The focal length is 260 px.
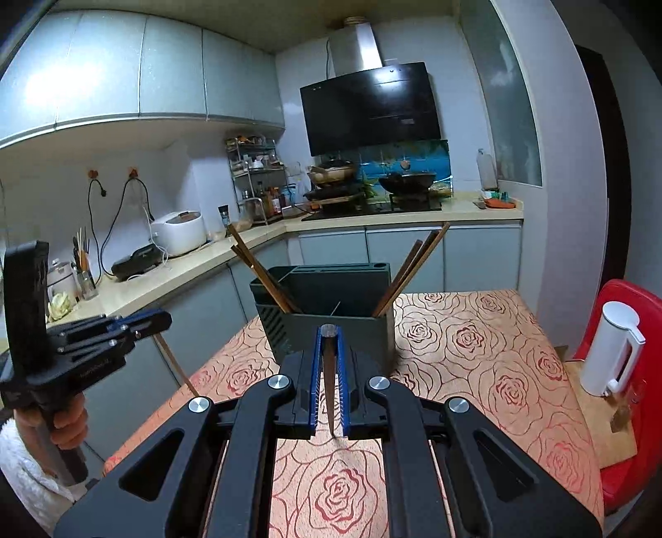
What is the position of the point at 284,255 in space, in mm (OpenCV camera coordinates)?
(-242, -85, 1363)

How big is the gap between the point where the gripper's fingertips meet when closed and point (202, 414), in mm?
82

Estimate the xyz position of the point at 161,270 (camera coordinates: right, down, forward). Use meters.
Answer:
(-0.695, -0.002, 0.891)

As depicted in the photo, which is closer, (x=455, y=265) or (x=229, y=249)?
(x=229, y=249)

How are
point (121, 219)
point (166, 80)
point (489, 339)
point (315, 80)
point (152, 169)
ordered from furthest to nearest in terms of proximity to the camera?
1. point (315, 80)
2. point (152, 169)
3. point (121, 219)
4. point (166, 80)
5. point (489, 339)

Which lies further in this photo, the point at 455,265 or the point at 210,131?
the point at 210,131

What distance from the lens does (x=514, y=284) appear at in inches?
38.56

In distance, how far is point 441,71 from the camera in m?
1.129

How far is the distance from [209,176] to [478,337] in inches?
58.67

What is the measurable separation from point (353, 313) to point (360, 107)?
56.79 inches

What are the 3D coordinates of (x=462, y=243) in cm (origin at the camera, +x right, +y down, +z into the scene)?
(59.5, -12.4, 102.2)

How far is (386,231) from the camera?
1147mm

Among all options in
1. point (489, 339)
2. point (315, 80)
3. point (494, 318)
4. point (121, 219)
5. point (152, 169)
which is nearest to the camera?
point (489, 339)

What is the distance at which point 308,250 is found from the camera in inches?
53.01

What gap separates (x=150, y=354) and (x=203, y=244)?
28.01 inches

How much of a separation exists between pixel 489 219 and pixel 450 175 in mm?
604

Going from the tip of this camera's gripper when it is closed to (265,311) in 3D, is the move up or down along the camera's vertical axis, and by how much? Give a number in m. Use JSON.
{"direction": "down", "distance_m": 0.027}

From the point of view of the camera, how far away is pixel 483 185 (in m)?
1.289

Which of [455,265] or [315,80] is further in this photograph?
[315,80]

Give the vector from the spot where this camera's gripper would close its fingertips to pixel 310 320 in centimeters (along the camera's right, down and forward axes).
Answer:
(-2.8, 3.6, 23.7)

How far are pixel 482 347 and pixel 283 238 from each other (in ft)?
3.761

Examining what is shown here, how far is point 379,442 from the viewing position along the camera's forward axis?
25.5 centimetres

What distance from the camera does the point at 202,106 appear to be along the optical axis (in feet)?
3.236

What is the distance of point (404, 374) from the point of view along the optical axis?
0.361 meters

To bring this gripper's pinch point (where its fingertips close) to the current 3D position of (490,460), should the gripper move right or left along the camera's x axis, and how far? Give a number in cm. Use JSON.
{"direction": "right", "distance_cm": 4.1}

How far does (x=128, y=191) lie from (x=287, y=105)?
49.77 inches

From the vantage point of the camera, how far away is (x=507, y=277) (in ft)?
3.222
